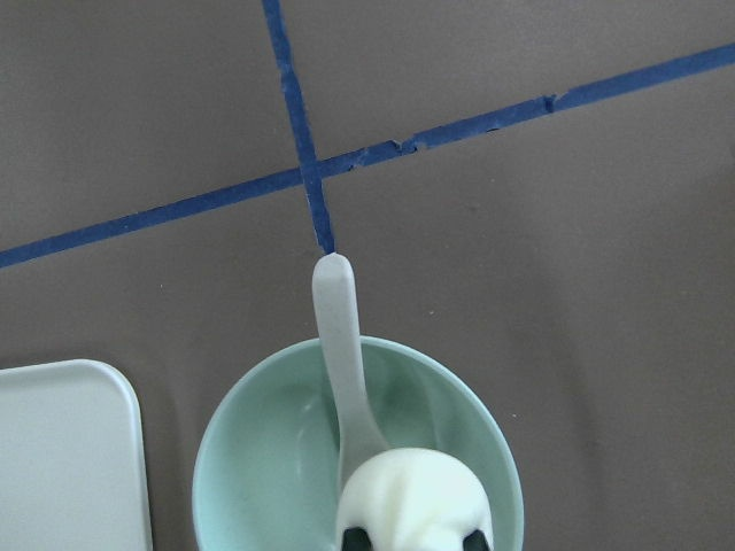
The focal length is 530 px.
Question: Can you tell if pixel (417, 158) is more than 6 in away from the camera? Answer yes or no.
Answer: yes

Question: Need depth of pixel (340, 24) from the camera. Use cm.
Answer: 29.3 cm.

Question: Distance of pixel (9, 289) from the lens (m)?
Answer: I'd say 0.322 m.

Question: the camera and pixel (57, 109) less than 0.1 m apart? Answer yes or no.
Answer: no

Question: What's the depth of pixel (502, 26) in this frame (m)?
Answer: I'd say 0.276 m.

